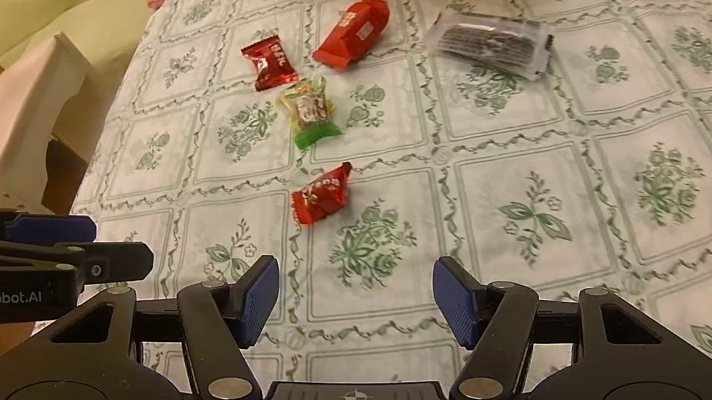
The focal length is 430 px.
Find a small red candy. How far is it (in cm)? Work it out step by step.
Pixel: (322, 196)
Opposite edges: (293, 212), (347, 182)
Apparent span = √((347 - 293)² + (212 - 182)²) = 62 px
Real span ≈ 3.6 cm
Distance from the camera = focal length · real span / apparent span = 430 · 3.6 / 62 = 25.0 cm
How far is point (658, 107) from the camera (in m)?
0.225
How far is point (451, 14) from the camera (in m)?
0.295
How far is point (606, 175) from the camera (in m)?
0.213
